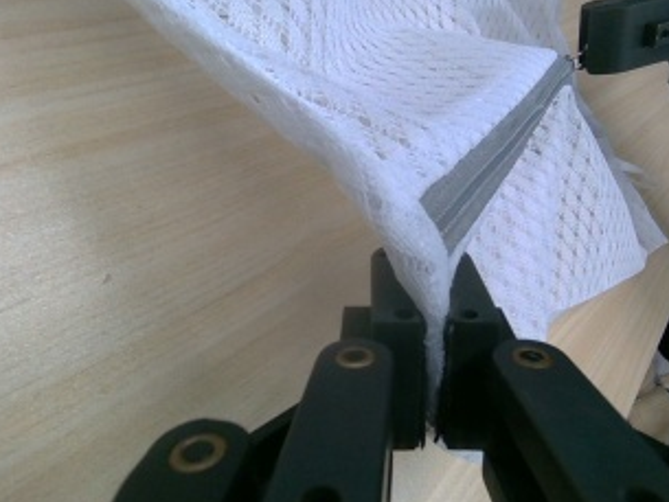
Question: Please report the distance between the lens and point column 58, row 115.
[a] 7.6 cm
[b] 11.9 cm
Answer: b

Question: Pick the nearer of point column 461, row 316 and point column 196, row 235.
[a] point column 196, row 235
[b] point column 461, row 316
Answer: b

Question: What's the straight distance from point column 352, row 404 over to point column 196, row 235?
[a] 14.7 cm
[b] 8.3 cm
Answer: b

